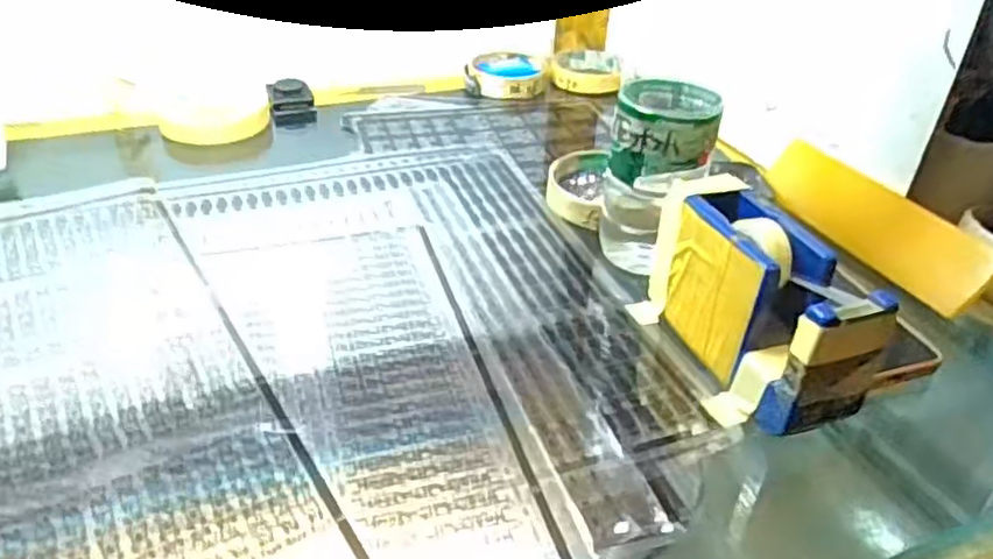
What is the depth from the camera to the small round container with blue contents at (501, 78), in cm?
76.2
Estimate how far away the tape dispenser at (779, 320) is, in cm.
39.0
